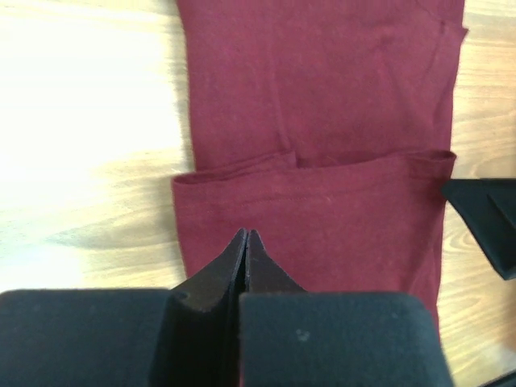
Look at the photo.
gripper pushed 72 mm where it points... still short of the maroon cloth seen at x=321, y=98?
yes
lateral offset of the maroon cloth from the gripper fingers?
53 mm to the right, more or less.
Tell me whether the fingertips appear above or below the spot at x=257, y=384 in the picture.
In the picture, the fingertips are above the spot at x=257, y=384.
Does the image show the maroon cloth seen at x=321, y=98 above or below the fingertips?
The maroon cloth seen at x=321, y=98 appears above the fingertips in the image.
